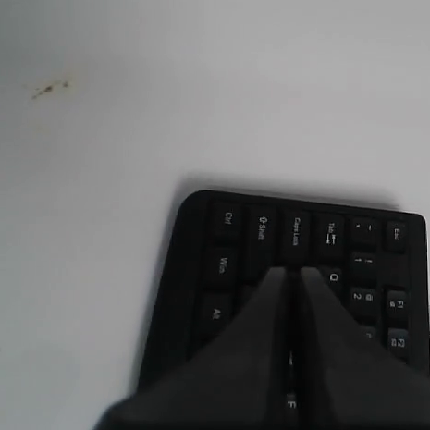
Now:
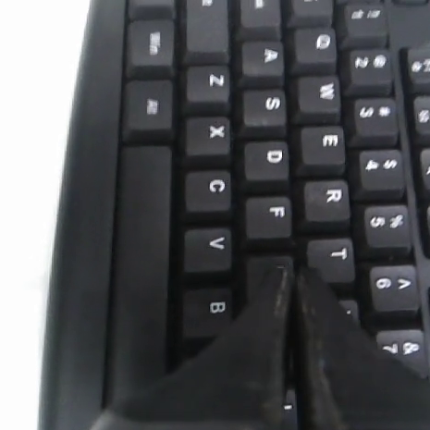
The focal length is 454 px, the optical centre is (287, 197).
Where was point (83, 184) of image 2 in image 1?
[164, 364]
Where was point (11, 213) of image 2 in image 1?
[105, 370]
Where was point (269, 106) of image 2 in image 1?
hidden
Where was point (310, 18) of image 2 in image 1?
[327, 257]
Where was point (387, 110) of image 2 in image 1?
[370, 333]
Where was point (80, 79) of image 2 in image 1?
[169, 281]
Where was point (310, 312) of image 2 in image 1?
on the gripper
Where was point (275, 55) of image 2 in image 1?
hidden
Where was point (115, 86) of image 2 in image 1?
[192, 291]
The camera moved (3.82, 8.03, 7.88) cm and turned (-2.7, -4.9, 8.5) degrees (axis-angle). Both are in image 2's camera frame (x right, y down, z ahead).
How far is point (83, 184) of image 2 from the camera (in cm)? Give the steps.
In image 1: (164, 364)
Lens distortion: small
Without the rotation = (164, 364) rotated by (2.7, 4.9, -8.5) degrees = (230, 350)
Parallax in y = 350 - 184 = 166 px
Pixels from centre = 350 - 197 = 153 px
Depth = (focal length * move down - pixels from centre * move ahead) / parallax = (454 * 8.03 - 153 * 7.88) / 166 = (3645.62 - 1205.64) / 166 = 2439.98 / 166 = 14.7 cm
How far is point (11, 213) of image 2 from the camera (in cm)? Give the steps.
In image 1: (105, 370)
Lens distortion: small
Without the rotation = (105, 370) rotated by (2.7, 4.9, -8.5) degrees = (176, 363)
Parallax in x = 176 - 11 = 165 px
Pixels from centre = 176 - 287 = -111 px
Depth = (focal length * move right - pixels from centre * move ahead) / parallax = (454 * 3.82 - (-111) * 7.88) / 165 = (1734.28 - (-874.68)) / 165 = 2608.96 / 165 = 15.8 cm
